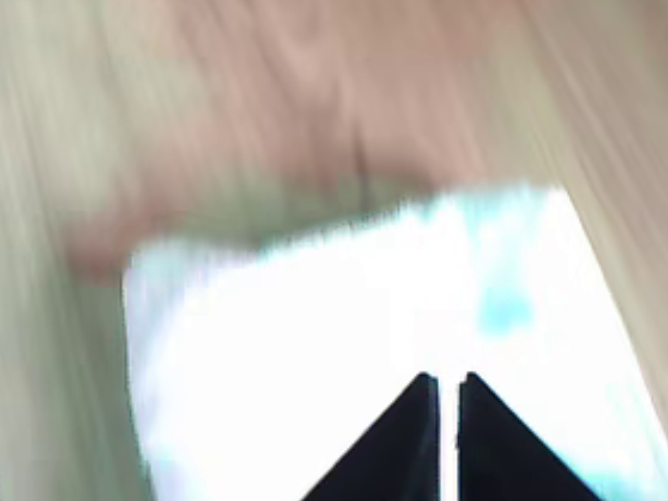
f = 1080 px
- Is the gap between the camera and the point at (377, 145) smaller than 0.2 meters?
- No
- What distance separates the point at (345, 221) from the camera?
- 0.306 meters
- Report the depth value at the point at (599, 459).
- 0.267 meters
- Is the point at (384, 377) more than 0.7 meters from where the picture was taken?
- No
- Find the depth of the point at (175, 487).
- 0.266 meters
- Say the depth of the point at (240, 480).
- 0.266 meters
